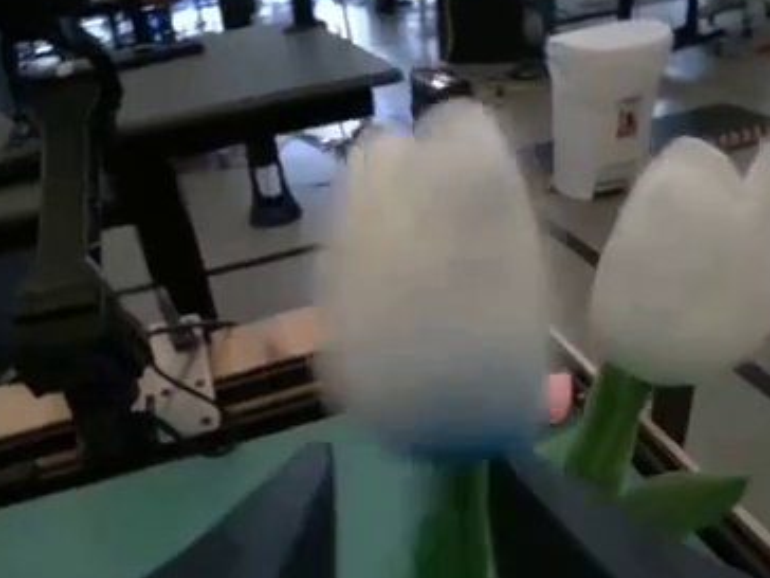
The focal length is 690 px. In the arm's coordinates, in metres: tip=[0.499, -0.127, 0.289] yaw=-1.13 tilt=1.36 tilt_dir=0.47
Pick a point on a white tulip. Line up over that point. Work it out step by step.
White tulip: pixel (436, 286)
Spot straight below the gripper: (419, 468)
Gap right in the picture ≈ 0.005 m
Gap up in the picture ≈ 0.001 m
Picture right, in the arm's axes = (cos(yaw), sin(yaw)) = (cos(-1.13), sin(-1.13)) = (0.427, -0.904)
Picture up, in the arm's axes = (-sin(yaw), cos(yaw)) = (0.904, 0.427)
Move = gap right × picture right + gap up × picture up = 0.005 × (0.427, -0.904) + 0.001 × (0.904, 0.427) = (0.003, -0.004) m
Goal = tip + move = (0.499, -0.127) + (0.003, -0.004) = (0.502, -0.131) m
Distance to move = √(0.003² + (-0.004)²) = 0.005 m
Already lined up (within 0.02 m)? 0.005 < 0.02, so yes
